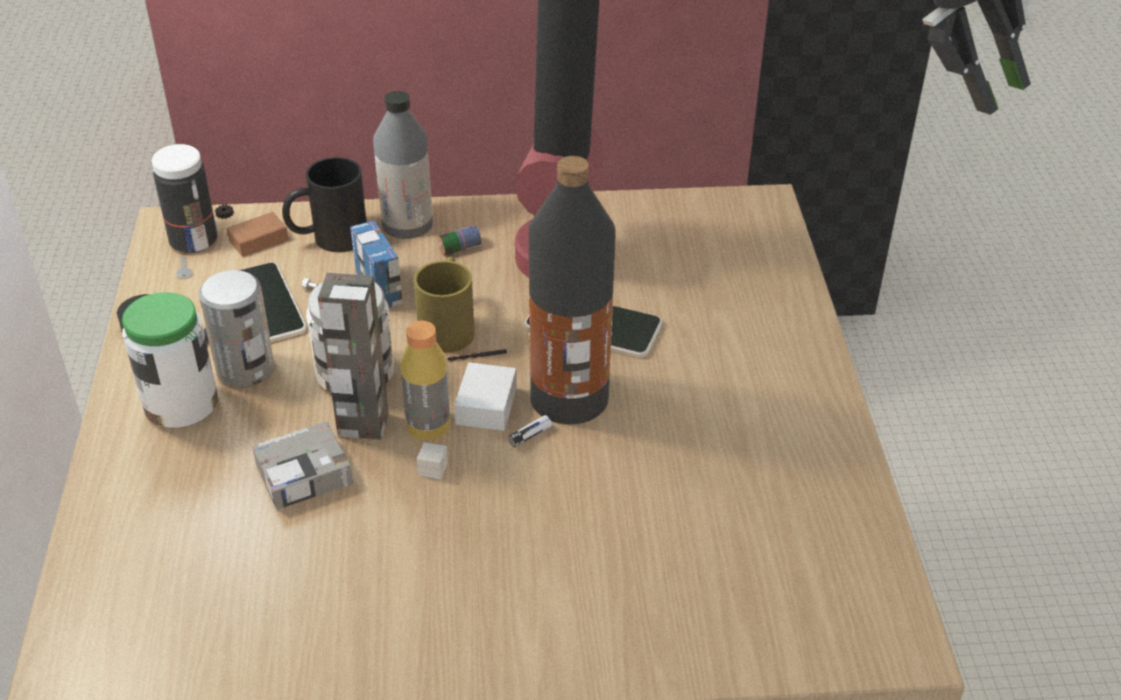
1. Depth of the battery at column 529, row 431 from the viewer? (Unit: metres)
~1.47 m
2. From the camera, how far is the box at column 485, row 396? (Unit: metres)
~1.48 m
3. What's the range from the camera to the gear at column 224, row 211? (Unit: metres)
~1.77 m
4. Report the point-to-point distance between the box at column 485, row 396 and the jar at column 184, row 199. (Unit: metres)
~0.48 m
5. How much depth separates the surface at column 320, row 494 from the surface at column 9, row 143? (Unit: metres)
~2.04 m
